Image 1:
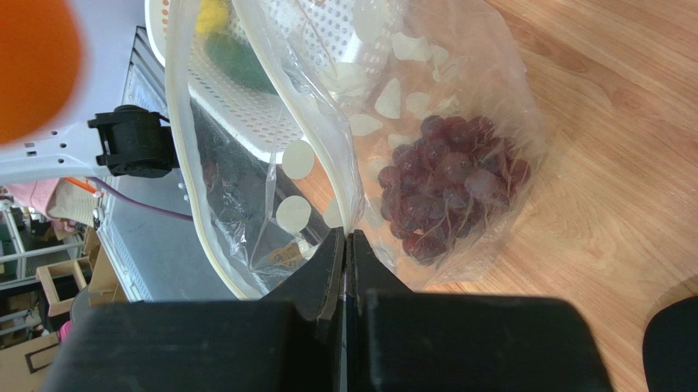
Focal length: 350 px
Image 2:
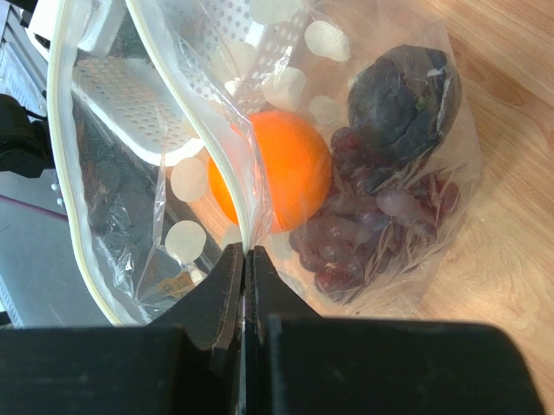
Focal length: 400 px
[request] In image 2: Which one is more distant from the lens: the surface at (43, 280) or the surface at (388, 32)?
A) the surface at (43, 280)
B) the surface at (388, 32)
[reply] A
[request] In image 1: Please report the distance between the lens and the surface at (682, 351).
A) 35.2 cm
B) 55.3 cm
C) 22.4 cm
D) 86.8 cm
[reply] C
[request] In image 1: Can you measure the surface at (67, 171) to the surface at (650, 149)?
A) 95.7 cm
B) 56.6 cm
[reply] B
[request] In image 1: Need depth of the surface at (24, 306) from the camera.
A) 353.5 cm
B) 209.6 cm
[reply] A
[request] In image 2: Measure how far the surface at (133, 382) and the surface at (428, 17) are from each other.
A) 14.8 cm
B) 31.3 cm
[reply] B
